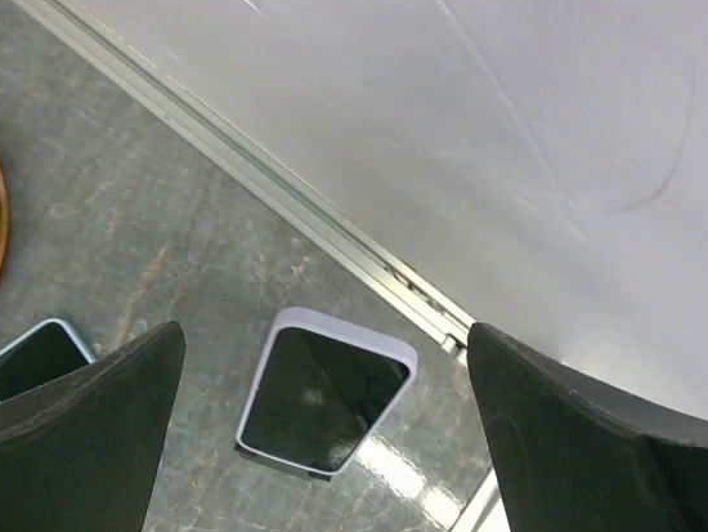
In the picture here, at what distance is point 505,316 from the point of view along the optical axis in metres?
0.449

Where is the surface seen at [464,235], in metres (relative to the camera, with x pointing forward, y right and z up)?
(0.374, 0.081, 0.023)

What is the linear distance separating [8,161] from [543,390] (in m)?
0.484

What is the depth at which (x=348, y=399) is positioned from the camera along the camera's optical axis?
27.1 cm

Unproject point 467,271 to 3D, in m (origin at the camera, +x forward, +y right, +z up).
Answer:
(0.422, 0.094, -0.004)

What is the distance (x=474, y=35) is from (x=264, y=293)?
0.281 m

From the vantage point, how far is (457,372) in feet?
1.459

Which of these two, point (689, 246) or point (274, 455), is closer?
point (689, 246)

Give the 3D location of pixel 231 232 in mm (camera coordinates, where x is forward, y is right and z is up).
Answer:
(441, -109, 30)

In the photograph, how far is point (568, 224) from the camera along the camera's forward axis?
28.4 centimetres

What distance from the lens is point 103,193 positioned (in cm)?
43.1

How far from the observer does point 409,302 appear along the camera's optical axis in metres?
0.496

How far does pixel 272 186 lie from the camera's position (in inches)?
18.78

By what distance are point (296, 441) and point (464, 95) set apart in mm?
224

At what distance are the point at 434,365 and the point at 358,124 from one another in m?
0.220

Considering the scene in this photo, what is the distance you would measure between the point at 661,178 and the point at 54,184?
0.445m

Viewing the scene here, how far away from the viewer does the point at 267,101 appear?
395 mm

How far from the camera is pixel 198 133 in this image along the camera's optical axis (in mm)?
459

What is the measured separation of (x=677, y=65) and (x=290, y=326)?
18.1cm

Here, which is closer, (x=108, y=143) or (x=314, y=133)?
(x=314, y=133)

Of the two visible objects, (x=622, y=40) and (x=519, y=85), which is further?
(x=519, y=85)

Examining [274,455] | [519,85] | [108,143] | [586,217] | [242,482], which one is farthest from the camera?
[108,143]

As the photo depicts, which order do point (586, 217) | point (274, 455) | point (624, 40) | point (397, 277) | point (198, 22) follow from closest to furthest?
1. point (624, 40)
2. point (586, 217)
3. point (274, 455)
4. point (198, 22)
5. point (397, 277)
